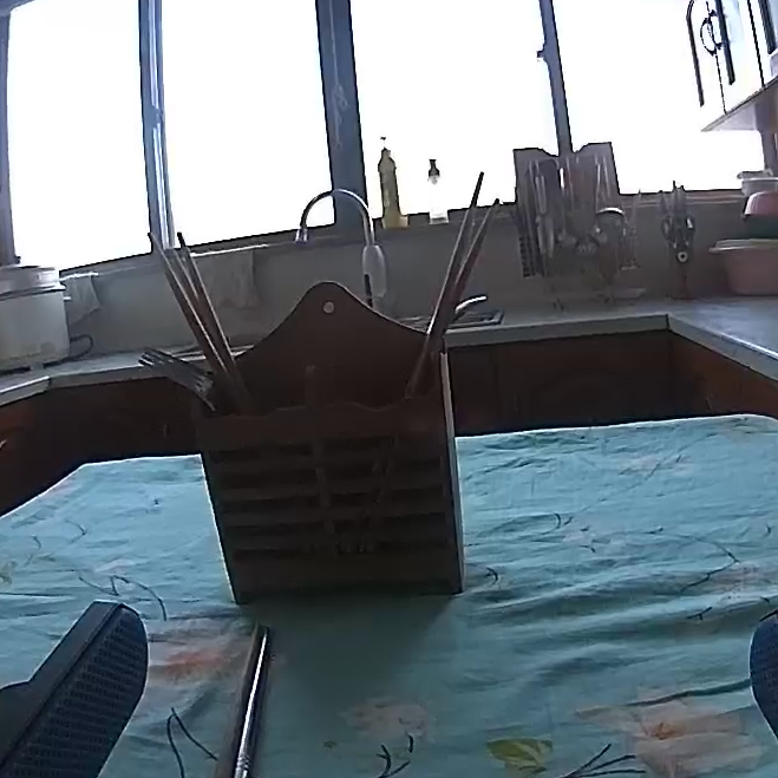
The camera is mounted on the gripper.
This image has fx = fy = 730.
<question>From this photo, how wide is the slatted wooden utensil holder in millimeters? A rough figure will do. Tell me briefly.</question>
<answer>Maybe 147 mm.</answer>
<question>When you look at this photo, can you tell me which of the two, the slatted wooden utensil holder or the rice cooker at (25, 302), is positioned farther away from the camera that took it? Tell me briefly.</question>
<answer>The rice cooker.</answer>
